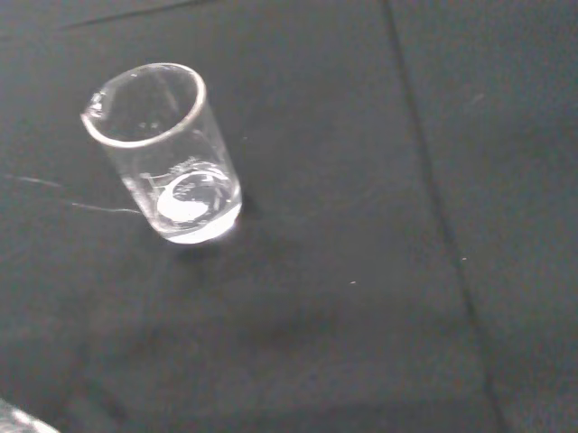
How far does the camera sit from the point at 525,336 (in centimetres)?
29.3

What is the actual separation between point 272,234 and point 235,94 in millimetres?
152

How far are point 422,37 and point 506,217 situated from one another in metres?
0.194

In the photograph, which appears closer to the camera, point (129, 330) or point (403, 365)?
point (403, 365)

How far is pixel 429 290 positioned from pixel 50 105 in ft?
1.214

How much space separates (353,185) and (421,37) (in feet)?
0.546

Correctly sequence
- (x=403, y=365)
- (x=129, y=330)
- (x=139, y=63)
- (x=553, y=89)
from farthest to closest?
(x=139, y=63) > (x=553, y=89) > (x=129, y=330) > (x=403, y=365)

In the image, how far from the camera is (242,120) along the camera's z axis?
0.437 m

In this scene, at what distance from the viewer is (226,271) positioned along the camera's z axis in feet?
1.151

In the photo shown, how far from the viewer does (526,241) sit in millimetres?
327

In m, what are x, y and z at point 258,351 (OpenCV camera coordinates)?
(-0.019, 0.076, 0.313)

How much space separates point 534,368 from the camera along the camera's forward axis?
0.925 ft

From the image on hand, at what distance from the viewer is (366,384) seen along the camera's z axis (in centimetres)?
29.1

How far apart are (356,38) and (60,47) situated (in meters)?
0.294

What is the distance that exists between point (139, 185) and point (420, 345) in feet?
0.610

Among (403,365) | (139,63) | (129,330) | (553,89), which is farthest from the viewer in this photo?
(139,63)

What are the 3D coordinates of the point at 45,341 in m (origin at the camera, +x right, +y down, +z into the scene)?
(-0.151, 0.076, 0.342)

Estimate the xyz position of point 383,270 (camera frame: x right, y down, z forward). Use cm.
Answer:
(5.5, 3.2, 33.2)

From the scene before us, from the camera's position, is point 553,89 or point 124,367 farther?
point 553,89

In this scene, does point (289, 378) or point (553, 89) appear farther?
point (553, 89)

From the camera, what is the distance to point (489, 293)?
0.311m

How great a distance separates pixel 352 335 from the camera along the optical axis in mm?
310

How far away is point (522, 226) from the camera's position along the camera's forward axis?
33.3 cm
